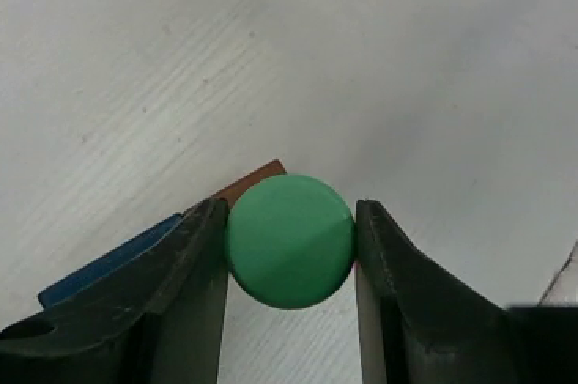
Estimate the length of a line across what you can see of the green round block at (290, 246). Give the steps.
Physical size ~ 3.0 cm
Endpoints: (290, 175), (290, 307)
Apparent size = 307 - 175 = 132 px
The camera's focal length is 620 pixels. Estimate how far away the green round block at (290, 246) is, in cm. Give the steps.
Distance from the camera = focal length * physical size / apparent size = 620 * 3.0 / 132 = 14.1 cm
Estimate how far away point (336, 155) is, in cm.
31.6
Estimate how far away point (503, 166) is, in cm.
33.4
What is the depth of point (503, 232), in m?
0.32
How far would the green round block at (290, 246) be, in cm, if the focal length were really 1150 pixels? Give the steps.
Distance from the camera = focal length * physical size / apparent size = 1150 * 3.0 / 132 = 26.1 cm
